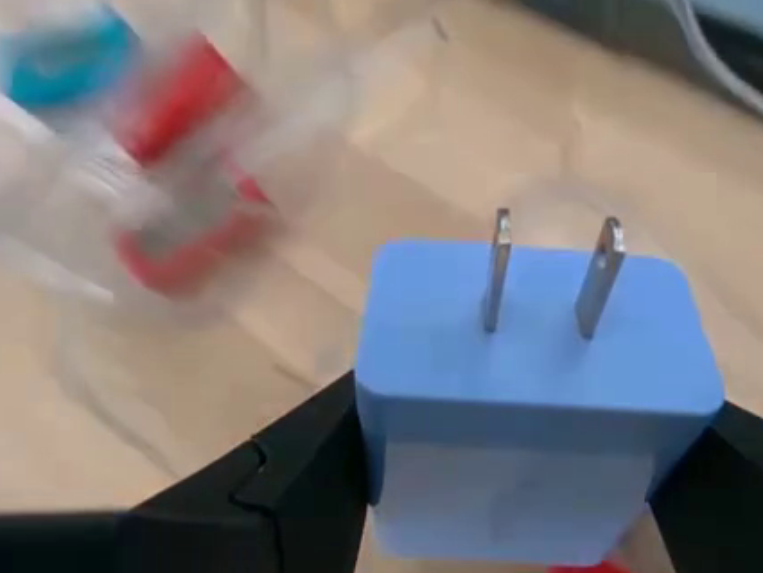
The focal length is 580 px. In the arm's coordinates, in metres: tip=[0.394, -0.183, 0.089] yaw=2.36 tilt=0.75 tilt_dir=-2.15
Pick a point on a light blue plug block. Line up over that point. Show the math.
Light blue plug block: at (539, 403)
Where the gripper would land: (511, 389)
Gap right in the picture ≈ 0.006 m
Gap up in the picture ≈ -0.009 m
Picture right, in the arm's axes = (cos(yaw), sin(yaw)) = (cos(2.36), sin(2.36)) = (-0.710, 0.704)
Picture up, in the arm's axes = (-sin(yaw), cos(yaw)) = (-0.704, -0.710)
Move = gap right × picture right + gap up × picture up = 0.006 × (-0.710, 0.704) + (-0.009) × (-0.704, -0.710) = (0.002, 0.011) m
Goal = tip + move = (0.394, -0.183) + (0.002, 0.011) = (0.396, -0.172) m
Length of the move = √(0.002² + 0.011²) = 0.011 m
Lined up already (within 0.02 m)? 0.011 < 0.02, so yes
